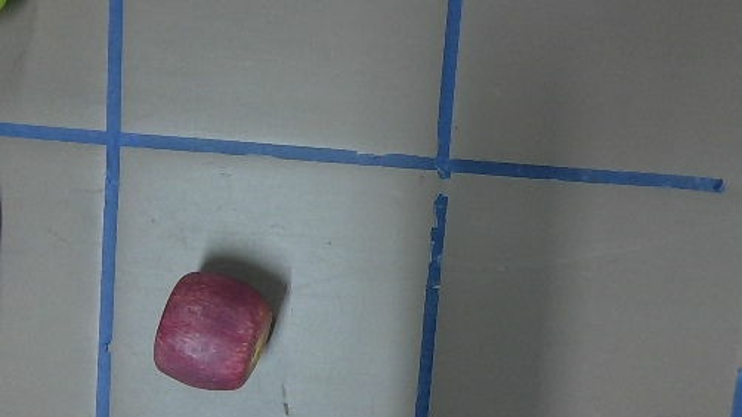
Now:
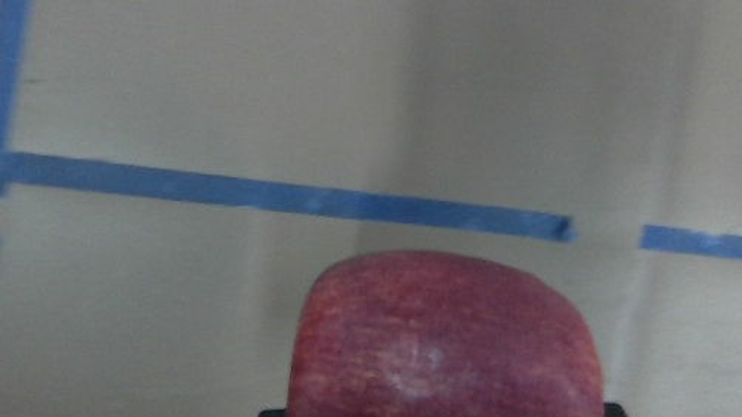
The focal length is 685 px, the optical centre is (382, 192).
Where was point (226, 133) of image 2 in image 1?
[543, 145]
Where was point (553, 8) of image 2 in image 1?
[709, 71]
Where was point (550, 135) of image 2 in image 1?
[710, 137]
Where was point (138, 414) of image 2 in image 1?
[506, 276]
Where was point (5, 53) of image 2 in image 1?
[449, 117]
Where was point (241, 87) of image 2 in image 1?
[550, 124]
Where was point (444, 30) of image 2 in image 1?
[649, 88]
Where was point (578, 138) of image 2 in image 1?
[726, 137]
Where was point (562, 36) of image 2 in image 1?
[715, 85]
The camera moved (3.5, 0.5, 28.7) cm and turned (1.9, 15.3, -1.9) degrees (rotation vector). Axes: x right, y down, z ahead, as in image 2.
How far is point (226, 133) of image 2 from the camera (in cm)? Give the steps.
Match in image 1: (543, 145)
Lens distortion: small
With the camera's turn undone = (543, 145) rotated by (-1.9, -15.3, 1.9) degrees = (358, 171)
Shift in x = 358 − 226 = 132 px
Pixels from centre = 358 − 382 = -24 px
Depth = (focal length × move right − pixels from centre × move ahead) ÷ shift = (685 × 3.5 − (-24) × 28.7) ÷ 132 = (2397.5 − (-688.8)) ÷ 132 = 3086.3 ÷ 132 = 23.4 cm
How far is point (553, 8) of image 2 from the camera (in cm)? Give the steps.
Match in image 1: (709, 71)
Lens distortion: small
With the camera's turn undone = (709, 71) rotated by (-1.9, -15.3, 1.9) degrees = (508, 111)
Shift in y = 111 − 8 = 103 px
Pixels from centre = 111 − 192 = -81 px
Depth = (focal length × move down − pixels from centre × move ahead) ÷ shift = (685 × 0.5 − (-81) × 28.7) ÷ 103 = (342.5 − (-2324.7)) ÷ 103 = 2667.2 ÷ 103 = 25.9 cm
